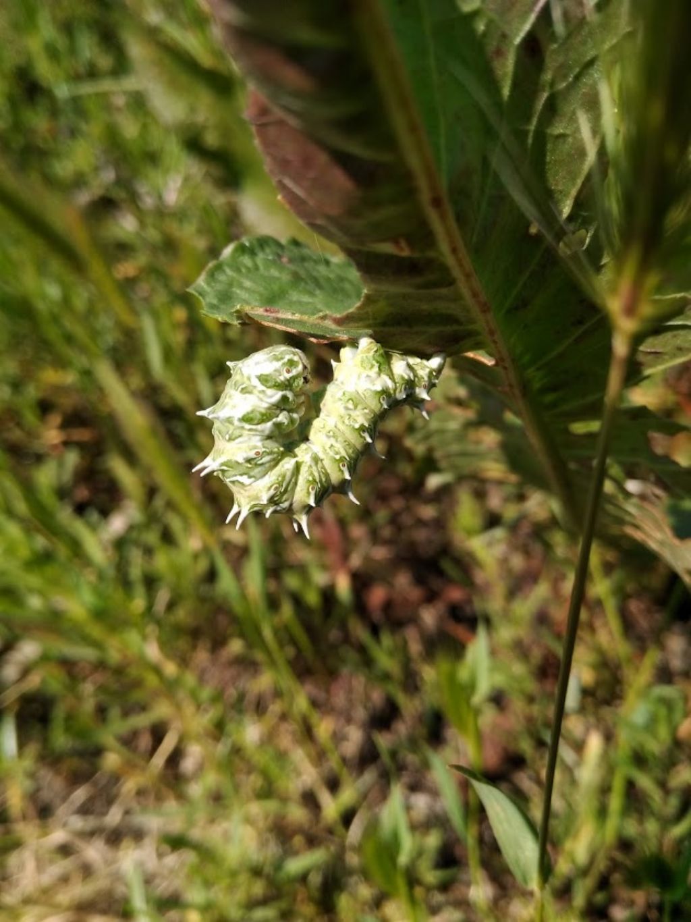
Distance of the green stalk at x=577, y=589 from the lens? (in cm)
20.7
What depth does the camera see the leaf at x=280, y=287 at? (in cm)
25.6
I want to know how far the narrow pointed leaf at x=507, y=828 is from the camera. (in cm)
24.8
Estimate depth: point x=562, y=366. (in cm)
26.6
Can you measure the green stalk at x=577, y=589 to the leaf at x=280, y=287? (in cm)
8.9
